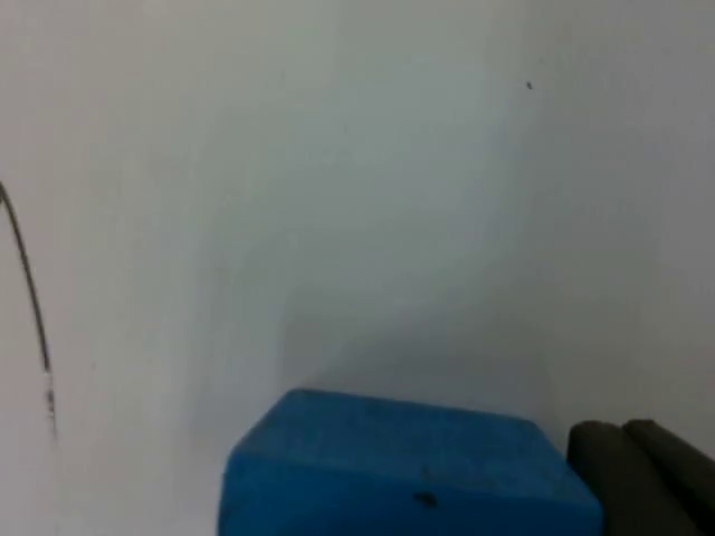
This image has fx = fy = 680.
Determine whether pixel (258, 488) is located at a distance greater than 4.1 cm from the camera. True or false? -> true
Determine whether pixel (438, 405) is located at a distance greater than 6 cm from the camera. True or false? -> true
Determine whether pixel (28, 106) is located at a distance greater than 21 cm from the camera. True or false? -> false
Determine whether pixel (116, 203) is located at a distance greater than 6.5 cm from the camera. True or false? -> true
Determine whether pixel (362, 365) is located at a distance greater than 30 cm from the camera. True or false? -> false
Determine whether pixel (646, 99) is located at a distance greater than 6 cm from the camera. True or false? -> true
